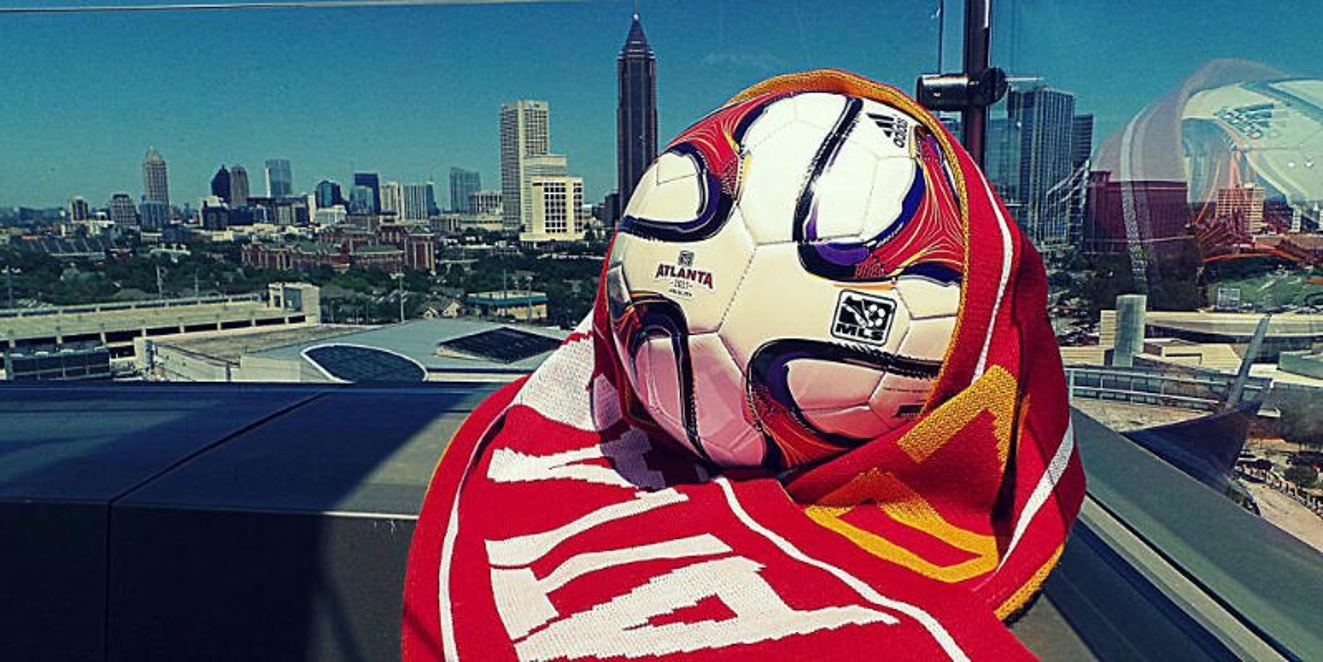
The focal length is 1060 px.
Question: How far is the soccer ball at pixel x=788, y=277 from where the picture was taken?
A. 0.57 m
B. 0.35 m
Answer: A

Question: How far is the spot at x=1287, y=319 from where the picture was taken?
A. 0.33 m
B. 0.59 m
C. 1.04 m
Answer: B

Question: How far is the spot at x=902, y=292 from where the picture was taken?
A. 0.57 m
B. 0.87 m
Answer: A

